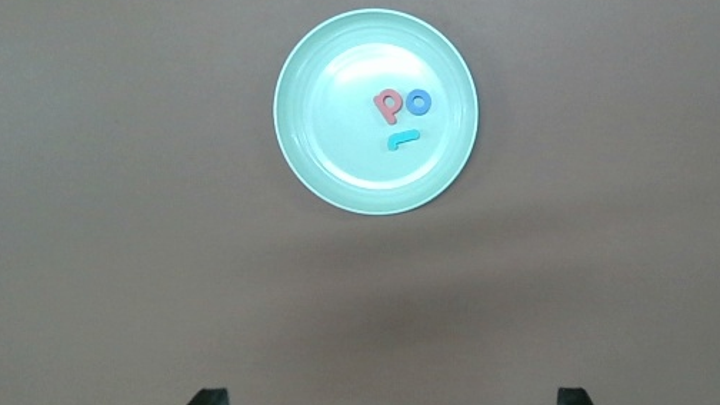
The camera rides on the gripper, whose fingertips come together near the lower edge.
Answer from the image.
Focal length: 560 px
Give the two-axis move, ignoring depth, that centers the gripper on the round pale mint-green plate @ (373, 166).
left: 0.048 meters; up: 0.052 meters
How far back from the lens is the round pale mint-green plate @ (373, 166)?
0.560 meters
